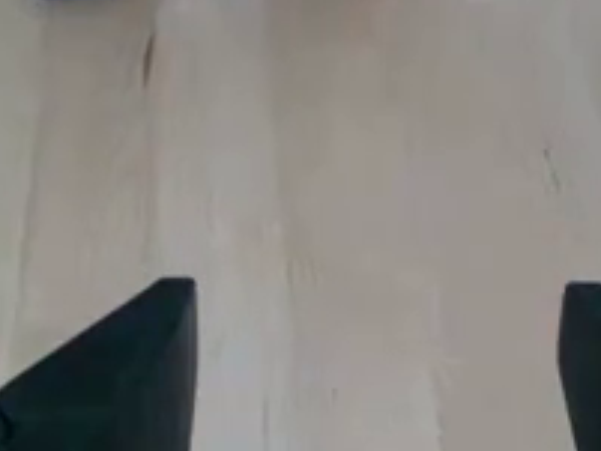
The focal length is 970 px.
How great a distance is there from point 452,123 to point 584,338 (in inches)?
12.32

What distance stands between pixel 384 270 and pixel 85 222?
11.2 centimetres

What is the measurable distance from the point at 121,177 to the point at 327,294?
91 mm

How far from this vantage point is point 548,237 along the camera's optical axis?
38.1 cm

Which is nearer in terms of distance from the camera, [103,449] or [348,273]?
[103,449]

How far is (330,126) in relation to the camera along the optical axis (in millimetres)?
397

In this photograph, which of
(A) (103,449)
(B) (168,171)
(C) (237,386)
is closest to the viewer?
(A) (103,449)

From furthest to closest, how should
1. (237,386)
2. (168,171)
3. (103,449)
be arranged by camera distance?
(168,171)
(237,386)
(103,449)

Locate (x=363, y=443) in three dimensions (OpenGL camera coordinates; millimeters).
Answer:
(21, -72, -327)

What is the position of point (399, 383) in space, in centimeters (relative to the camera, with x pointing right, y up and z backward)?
(3.4, -5.4, -33.9)

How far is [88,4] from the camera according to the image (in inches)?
16.44

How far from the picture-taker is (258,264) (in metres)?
0.358

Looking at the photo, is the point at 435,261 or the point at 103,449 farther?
the point at 435,261

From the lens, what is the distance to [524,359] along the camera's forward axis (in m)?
0.350

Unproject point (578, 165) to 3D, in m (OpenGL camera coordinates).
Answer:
(0.116, 0.025, -0.403)

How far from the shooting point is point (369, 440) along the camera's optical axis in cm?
32.8

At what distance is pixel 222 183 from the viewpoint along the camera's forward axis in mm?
376

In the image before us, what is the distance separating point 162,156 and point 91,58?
2.33 inches

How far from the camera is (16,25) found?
405 millimetres

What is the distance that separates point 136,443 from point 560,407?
11.28 inches

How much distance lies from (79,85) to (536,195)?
7.52 inches

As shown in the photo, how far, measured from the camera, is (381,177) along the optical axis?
386mm
